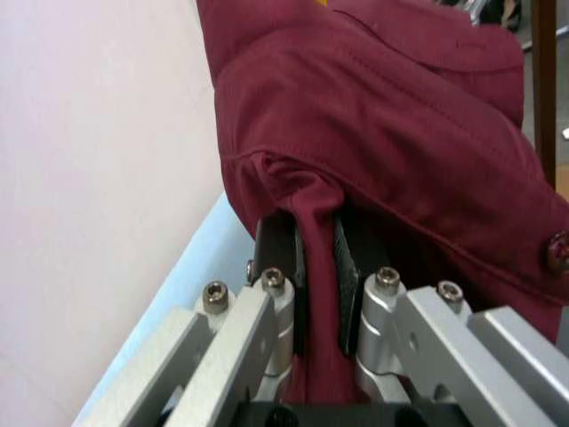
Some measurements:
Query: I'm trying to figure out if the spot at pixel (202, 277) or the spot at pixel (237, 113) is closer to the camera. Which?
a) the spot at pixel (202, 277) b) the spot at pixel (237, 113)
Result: b) the spot at pixel (237, 113)
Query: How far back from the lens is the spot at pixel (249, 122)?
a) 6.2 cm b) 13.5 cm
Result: b) 13.5 cm
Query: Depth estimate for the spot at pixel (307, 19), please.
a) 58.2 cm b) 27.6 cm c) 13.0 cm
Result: c) 13.0 cm
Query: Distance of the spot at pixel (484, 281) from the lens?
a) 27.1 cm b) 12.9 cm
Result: b) 12.9 cm
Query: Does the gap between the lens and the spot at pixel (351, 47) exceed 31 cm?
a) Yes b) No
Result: b) No
